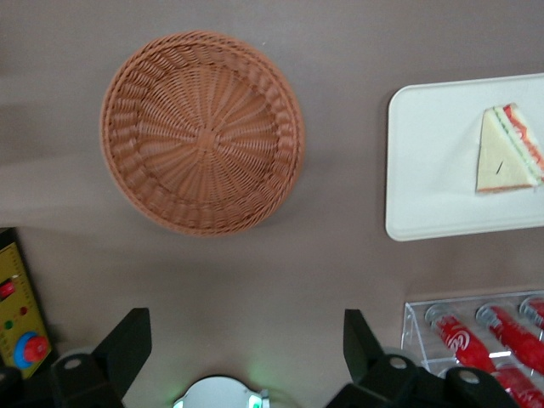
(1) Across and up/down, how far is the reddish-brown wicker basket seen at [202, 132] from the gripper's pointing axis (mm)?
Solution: left by 97 / up by 111
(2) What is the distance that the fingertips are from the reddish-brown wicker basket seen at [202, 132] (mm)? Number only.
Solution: 400
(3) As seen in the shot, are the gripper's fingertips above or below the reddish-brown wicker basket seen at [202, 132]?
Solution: below
